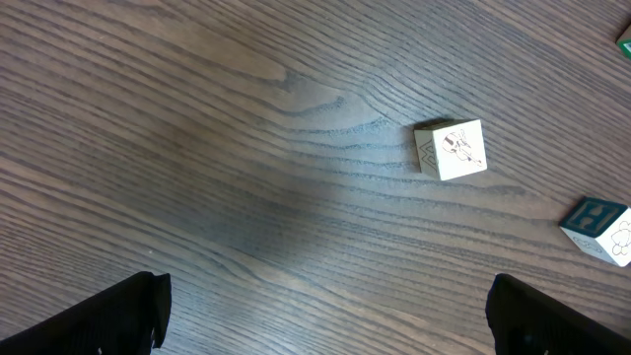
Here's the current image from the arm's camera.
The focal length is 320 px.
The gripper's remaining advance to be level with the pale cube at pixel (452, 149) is 10.7 centimetres.
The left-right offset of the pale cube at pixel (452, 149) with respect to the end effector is 8.0 centimetres right.
